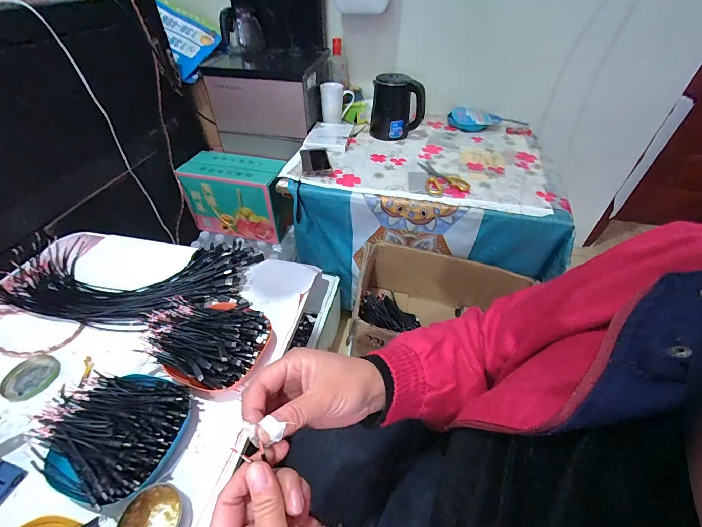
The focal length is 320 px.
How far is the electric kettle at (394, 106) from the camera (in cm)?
101.7
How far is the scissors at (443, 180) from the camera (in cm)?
85.5
